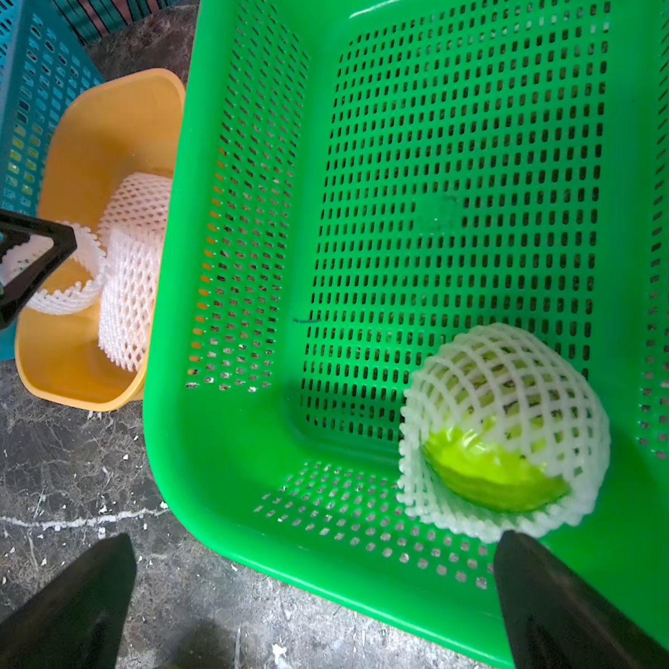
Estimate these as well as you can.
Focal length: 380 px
(1) Is the gripper going to be short of the sleeved custard apple near (502, 406) even after moving 0.07 meters in the direction it points? Return JSON.
Solution: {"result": false}
(2) What lateral correction lines the TCP up with the sleeved custard apple near (502, 406)? Give it in m. Roughly is fine. Return JSON. Positive means left.
Solution: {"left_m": -0.07}
(3) so is the green basket near (473, 173) left of the tool tip or what
Return JSON.
Solution: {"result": false}
